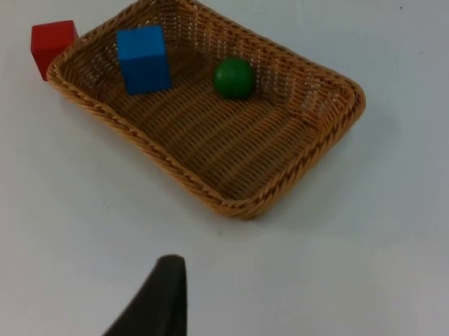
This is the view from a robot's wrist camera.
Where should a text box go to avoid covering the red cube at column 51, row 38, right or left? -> Right.
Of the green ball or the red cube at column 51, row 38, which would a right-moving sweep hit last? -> The green ball.
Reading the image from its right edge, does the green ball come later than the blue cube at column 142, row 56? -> No.
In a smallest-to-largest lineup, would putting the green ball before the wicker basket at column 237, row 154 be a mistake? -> No.
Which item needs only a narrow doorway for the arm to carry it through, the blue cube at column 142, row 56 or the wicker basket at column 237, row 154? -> The blue cube.
